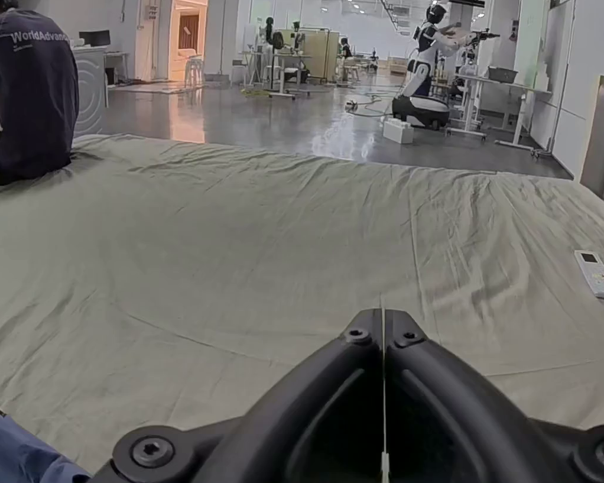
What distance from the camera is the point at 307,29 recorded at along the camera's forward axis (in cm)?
609.8

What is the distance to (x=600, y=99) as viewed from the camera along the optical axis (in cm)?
66.5

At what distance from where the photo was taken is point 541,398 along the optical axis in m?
0.292

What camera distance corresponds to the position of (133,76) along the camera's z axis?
6.370 meters

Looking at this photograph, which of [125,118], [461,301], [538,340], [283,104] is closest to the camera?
[538,340]

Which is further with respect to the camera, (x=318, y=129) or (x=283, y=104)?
(x=283, y=104)

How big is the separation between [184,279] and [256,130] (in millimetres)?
3252

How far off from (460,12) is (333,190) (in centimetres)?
685.2

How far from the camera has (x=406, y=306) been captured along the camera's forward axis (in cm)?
45.2

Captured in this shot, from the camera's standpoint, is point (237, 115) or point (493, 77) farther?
point (237, 115)

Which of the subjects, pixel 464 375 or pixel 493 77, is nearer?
pixel 464 375

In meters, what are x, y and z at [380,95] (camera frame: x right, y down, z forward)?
(1.330, -2.571, 5.416)

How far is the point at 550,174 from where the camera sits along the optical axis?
7.830 feet

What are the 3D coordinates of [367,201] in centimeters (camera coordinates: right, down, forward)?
(15.0, -9.1, 75.3)

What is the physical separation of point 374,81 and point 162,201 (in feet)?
21.048

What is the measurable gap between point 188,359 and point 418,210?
55.6 centimetres

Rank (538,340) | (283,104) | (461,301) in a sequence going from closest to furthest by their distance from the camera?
1. (538,340)
2. (461,301)
3. (283,104)

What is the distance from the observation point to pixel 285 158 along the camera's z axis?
40.17 inches

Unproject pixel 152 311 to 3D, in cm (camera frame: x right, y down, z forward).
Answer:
(-20.7, 10.1, 44.1)

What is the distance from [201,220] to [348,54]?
6.674 metres

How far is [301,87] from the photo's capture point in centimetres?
629.4

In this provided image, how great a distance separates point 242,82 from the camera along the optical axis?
6426 mm

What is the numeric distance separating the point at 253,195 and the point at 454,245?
45.0cm
